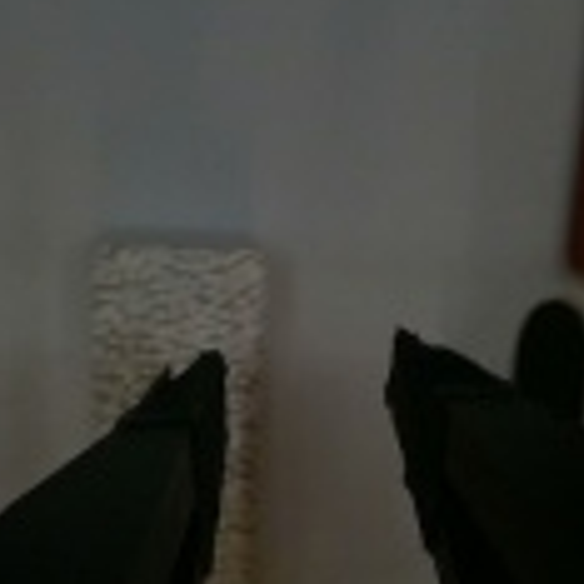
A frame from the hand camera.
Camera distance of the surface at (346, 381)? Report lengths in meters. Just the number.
0.208
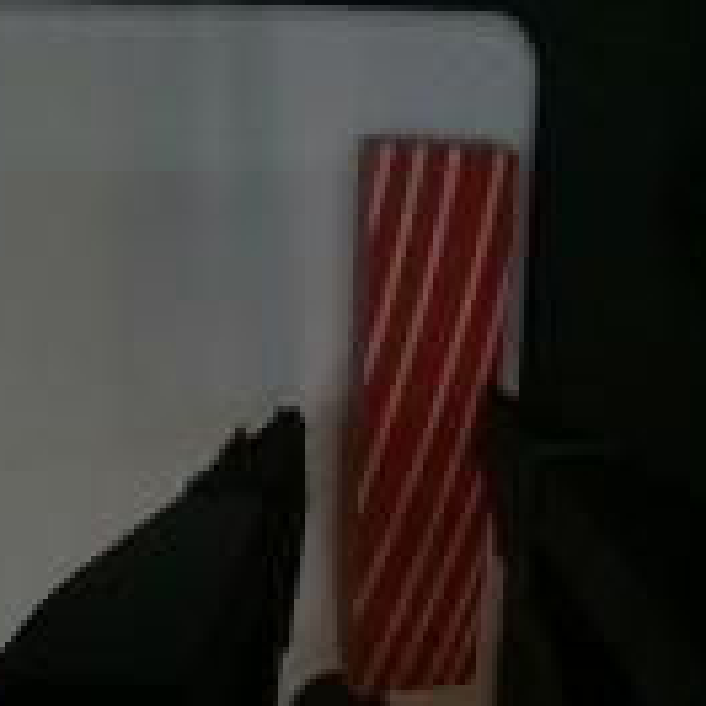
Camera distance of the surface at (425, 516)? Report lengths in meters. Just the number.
0.157
